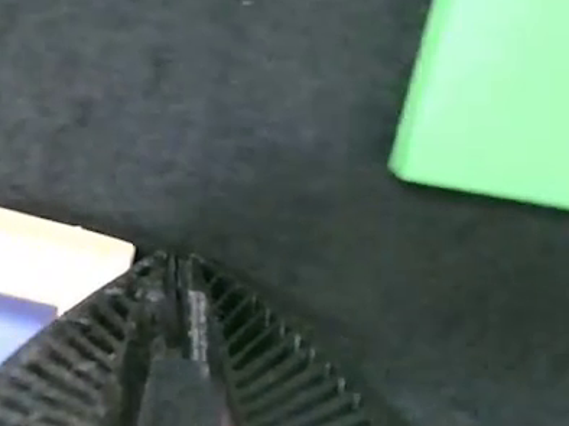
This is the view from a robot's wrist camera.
The distance between the lens and the spot at (428, 25) is 11.1 centimetres.
From the lens, the green square at pixel (529, 85) is about 10.6 centimetres away.
The spot at (289, 175) has a depth from the camera of 11.7 centimetres.
The spot at (263, 130) has a depth from the camera of 11.4 centimetres.
The distance between the lens and the spot at (106, 260) is 11.5 centimetres.
Measured in 3D, the distance from the spot at (106, 260) to the spot at (263, 130) is 3.6 centimetres.
The distance from the camera to the spot at (332, 171) is 11.8 centimetres.
The z-distance from the camera to the spot at (35, 322) is 11.3 centimetres.
